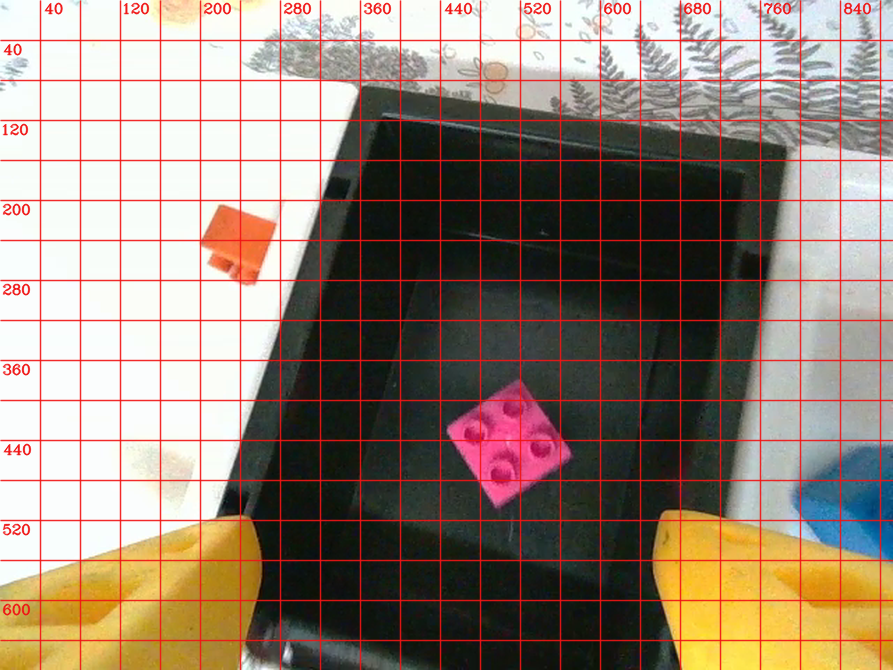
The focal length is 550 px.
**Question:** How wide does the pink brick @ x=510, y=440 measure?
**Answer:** 3.3 centimetres

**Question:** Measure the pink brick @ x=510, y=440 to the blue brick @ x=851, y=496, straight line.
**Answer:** 10.4 centimetres

